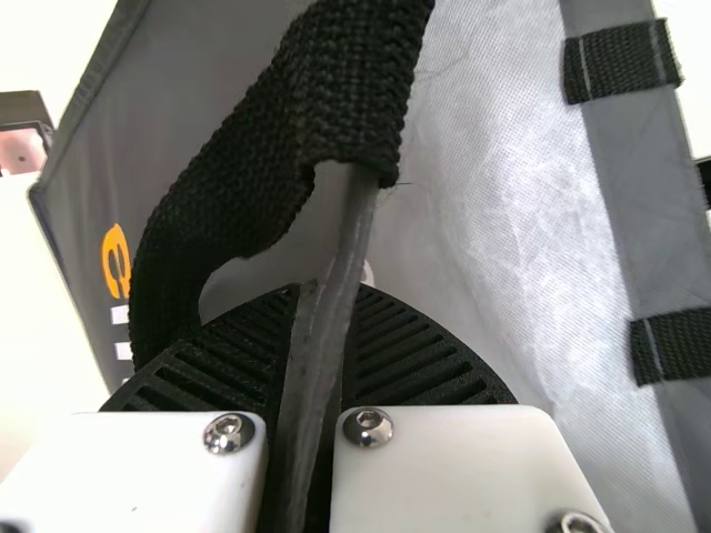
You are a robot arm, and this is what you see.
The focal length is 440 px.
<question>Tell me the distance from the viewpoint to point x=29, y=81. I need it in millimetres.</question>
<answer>373</answer>
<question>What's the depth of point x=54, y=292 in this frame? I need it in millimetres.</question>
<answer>368</answer>
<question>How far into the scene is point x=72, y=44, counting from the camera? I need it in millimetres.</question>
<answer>384</answer>
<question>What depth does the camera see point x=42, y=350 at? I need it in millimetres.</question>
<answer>358</answer>
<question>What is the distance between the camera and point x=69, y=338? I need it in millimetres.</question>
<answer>369</answer>
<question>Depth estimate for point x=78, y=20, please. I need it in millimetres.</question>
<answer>382</answer>
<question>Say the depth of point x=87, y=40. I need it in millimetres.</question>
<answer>385</answer>
